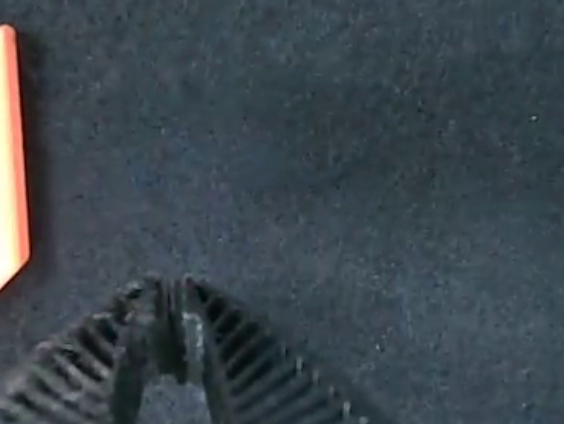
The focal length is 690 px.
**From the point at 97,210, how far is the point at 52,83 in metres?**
Approx. 0.028 m

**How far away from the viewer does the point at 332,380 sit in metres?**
Approx. 0.103 m

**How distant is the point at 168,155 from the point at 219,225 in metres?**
Approx. 0.019 m

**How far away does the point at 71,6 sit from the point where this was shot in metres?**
Approx. 0.138 m

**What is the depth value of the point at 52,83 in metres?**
Approx. 0.142 m

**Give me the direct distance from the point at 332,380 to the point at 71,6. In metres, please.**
Approx. 0.090 m

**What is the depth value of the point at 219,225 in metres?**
Approx. 0.151 m

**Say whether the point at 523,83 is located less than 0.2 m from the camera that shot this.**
Yes

